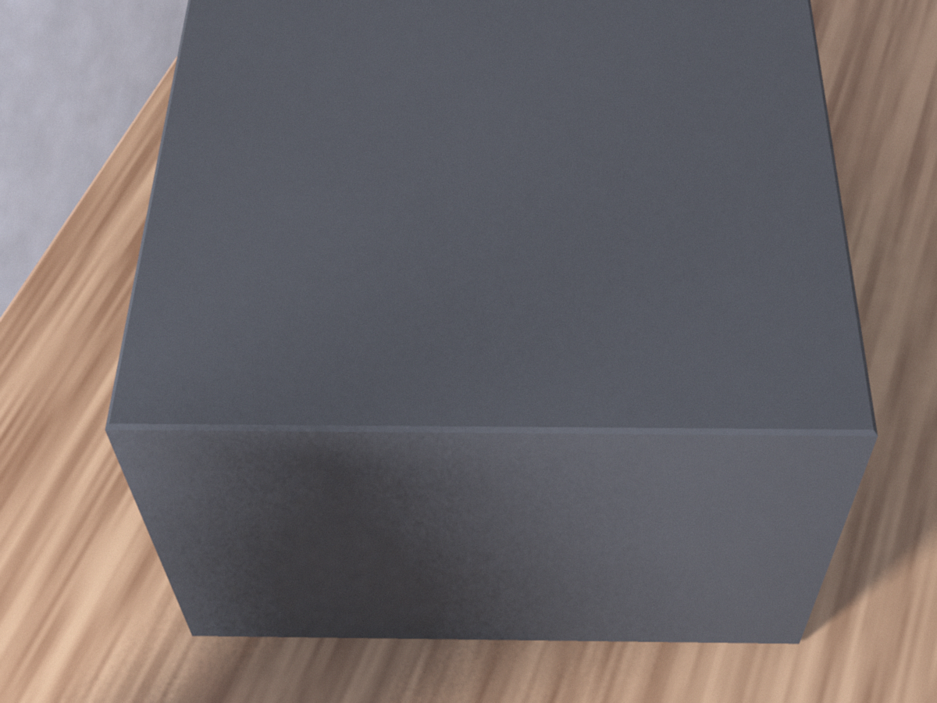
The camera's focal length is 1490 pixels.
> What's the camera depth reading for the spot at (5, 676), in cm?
About 32.9 centimetres.
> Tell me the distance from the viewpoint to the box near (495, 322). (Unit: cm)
About 27.2 centimetres.
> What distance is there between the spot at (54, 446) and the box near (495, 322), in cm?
About 14.3 centimetres.
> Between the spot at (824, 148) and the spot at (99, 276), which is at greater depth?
The spot at (99, 276).
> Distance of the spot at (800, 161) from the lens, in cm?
About 29.3 centimetres.
